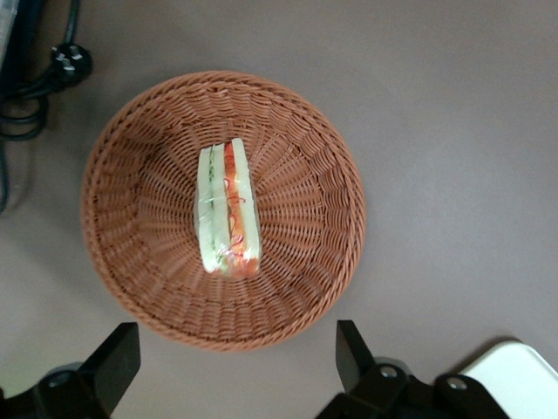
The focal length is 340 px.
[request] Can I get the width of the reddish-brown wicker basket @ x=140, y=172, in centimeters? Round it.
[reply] I'd estimate 29 centimeters.
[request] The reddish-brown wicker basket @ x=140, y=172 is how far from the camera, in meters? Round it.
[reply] It's roughly 0.38 meters from the lens.
